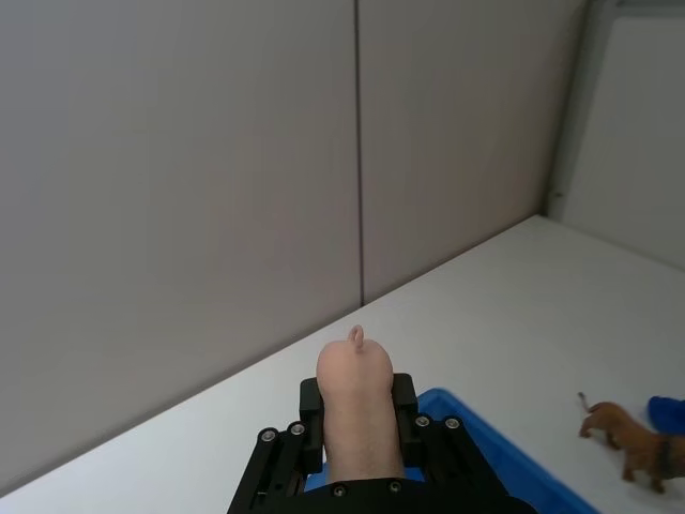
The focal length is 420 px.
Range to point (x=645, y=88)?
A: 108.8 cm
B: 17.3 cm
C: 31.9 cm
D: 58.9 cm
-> D
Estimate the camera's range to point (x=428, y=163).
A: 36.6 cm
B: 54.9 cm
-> B
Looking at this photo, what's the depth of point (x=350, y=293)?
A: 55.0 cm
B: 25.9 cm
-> A
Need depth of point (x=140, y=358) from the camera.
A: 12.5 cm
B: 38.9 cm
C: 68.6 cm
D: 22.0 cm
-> B
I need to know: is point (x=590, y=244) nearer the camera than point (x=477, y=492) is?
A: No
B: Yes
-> A
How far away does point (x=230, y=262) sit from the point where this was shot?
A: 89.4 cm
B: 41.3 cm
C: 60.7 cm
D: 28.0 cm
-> B
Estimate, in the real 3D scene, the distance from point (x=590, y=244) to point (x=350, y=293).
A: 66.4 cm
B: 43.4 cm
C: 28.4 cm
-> B
